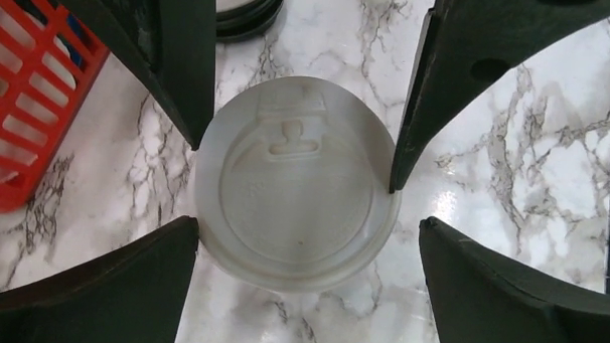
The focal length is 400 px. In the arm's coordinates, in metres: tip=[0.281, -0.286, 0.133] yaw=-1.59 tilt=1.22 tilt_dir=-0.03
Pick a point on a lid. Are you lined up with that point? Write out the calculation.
Lid: pixel (298, 210)
Spot straight below the gripper: (307, 227)
Gap right in the image: about -0.003 m
Gap up in the image: about 0.006 m
Image right, in the arm's axes = (cos(yaw), sin(yaw)) = (cos(-1.59), sin(-1.59)) = (-0.019, -1.000)
Image up, in the arm's axes = (-sin(yaw), cos(yaw)) = (1.000, -0.019)
Move = gap right * image right + gap up * image up = -0.003 * (-0.019, -1.000) + 0.006 * (1.000, -0.019) = (0.006, 0.003) m
Goal = tip + move = (0.281, -0.286) + (0.006, 0.003) = (0.287, -0.283) m
Distance to move = sqrt(0.006^2 + 0.003^2) = 0.007 m
Lined up (within 0.02 m)? 0.007 < 0.02, so yes
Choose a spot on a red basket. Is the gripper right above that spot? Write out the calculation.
Red basket: pixel (50, 61)
Spot straight below the gripper: (307, 227)
Gap right in the image: about -0.158 m
Gap up in the image: about 0.115 m
Image right, in the arm's axes = (cos(yaw), sin(yaw)) = (cos(-1.59), sin(-1.59)) = (-0.019, -1.000)
Image up, in the arm's axes = (-sin(yaw), cos(yaw)) = (1.000, -0.019)
Move = gap right * image right + gap up * image up = -0.158 * (-0.019, -1.000) + 0.115 * (1.000, -0.019) = (0.118, 0.156) m
Goal = tip + move = (0.281, -0.286) + (0.118, 0.156) = (0.399, -0.130) m
Distance to move = sqrt(0.118^2 + 0.156^2) = 0.196 m
Lined up (within 0.02 m)? 0.196 >= 0.02, so no
